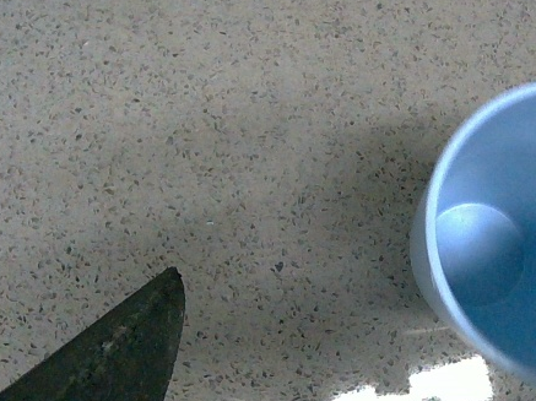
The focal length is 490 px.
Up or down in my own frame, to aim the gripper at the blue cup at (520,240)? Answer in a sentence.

In the gripper frame, pointing straight at the blue cup at (520,240) requires the gripper to move down.

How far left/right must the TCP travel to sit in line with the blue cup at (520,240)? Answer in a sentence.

Seen from the wrist camera, the blue cup at (520,240) is offset from the fingertips by 7.5 cm to the right.

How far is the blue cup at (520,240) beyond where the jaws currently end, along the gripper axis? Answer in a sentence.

The gripper's remaining advance to be level with the blue cup at (520,240) is 10.7 cm.

